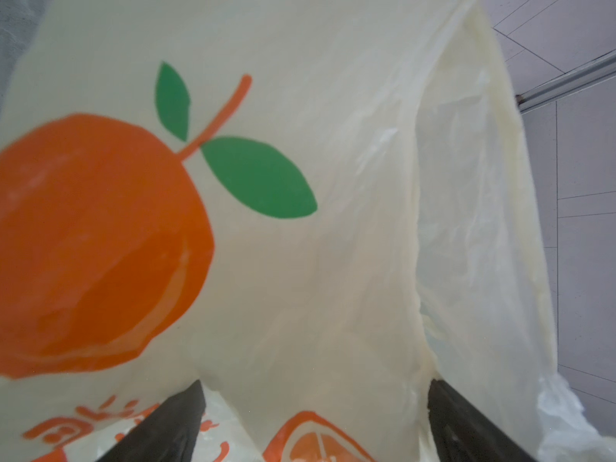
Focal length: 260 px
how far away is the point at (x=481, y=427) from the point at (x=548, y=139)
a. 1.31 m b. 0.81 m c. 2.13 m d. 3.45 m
b
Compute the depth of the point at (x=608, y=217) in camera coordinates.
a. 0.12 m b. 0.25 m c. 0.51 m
c
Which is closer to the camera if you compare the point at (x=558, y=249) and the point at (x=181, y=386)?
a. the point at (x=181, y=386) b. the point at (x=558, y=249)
a
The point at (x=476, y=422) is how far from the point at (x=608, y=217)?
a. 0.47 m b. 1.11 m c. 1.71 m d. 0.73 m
d
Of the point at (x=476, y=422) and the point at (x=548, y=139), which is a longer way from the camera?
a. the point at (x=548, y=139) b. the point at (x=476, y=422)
a
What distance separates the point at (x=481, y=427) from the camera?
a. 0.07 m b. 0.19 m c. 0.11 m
a
